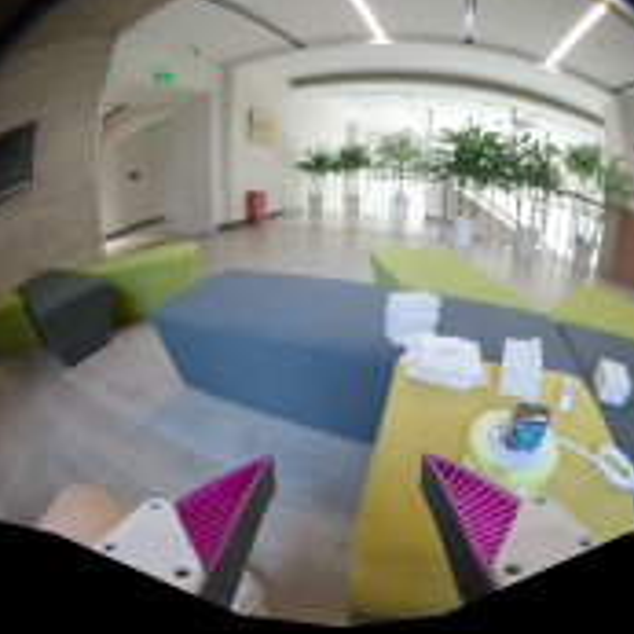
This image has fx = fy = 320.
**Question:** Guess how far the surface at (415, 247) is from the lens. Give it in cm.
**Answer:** About 371.5 cm from the camera.

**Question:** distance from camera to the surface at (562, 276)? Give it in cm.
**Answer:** 285.9 cm from the camera.

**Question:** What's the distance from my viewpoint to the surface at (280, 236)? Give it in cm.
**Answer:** It's roughly 427.7 cm from the lens.

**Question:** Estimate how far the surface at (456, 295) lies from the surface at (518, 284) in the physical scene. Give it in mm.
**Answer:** Estimated: 2004 mm.

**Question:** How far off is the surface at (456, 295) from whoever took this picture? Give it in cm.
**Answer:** About 104.5 cm from the camera.

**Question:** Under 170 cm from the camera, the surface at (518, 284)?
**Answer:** Nope

